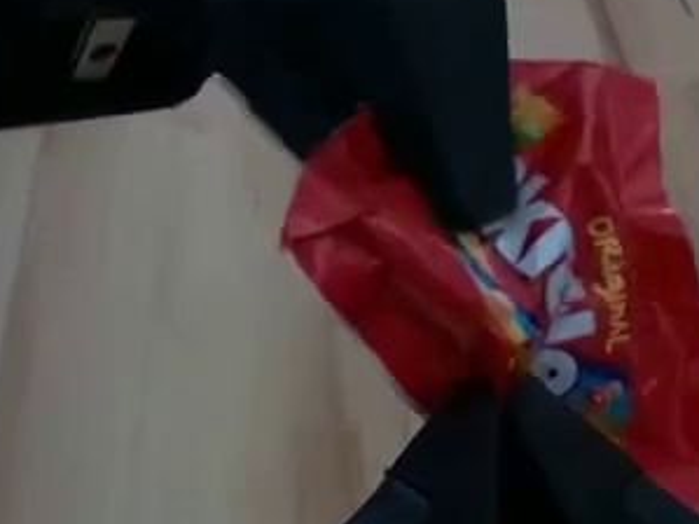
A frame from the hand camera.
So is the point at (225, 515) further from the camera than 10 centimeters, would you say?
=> yes
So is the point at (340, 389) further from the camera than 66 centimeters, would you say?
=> no
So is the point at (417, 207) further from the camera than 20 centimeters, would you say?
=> no
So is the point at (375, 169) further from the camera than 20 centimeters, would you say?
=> no
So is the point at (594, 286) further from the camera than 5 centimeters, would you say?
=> yes
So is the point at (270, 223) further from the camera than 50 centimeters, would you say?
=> no
